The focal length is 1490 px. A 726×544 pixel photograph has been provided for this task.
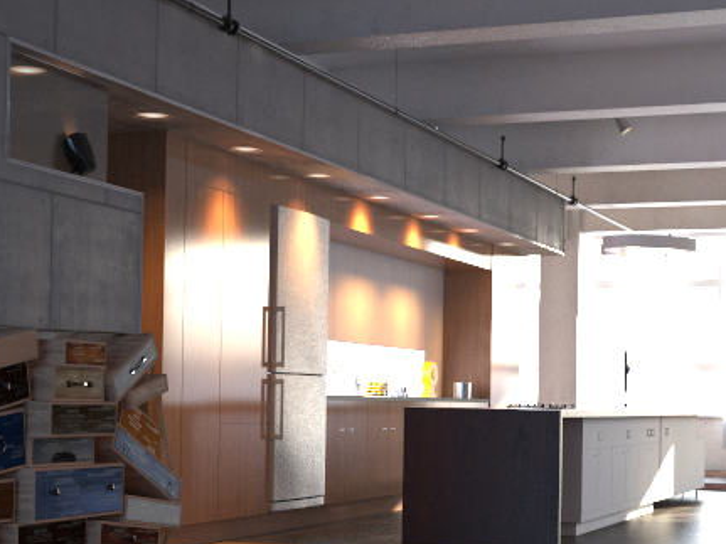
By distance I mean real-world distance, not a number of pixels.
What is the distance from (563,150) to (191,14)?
24.1ft

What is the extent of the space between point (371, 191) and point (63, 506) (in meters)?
6.32

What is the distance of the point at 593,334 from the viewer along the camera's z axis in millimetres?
24112

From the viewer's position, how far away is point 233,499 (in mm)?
10425

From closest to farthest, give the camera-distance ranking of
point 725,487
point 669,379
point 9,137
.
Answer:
point 9,137 < point 725,487 < point 669,379

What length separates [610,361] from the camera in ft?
78.7

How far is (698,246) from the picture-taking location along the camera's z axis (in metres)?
23.6

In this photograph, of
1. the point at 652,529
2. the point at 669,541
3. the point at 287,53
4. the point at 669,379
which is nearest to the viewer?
the point at 287,53

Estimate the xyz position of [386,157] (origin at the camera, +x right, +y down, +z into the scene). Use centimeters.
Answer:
(19, -90, 1193)

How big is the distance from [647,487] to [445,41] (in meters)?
5.09

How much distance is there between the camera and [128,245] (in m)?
8.29

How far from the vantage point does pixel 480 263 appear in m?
15.8

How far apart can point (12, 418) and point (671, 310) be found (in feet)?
60.9

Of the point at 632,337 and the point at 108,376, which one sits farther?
the point at 632,337

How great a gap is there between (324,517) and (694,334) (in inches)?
504

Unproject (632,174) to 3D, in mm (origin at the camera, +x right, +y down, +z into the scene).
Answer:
(3291, -1185, 18310)

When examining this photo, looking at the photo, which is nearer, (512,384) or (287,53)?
(287,53)

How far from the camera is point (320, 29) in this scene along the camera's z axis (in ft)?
34.1

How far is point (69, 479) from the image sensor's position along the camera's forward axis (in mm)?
6368

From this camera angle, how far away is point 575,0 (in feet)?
31.9

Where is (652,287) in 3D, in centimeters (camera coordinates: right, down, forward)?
(461, 25, 2368)

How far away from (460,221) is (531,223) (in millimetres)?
1843

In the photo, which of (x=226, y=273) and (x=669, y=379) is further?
(x=669, y=379)
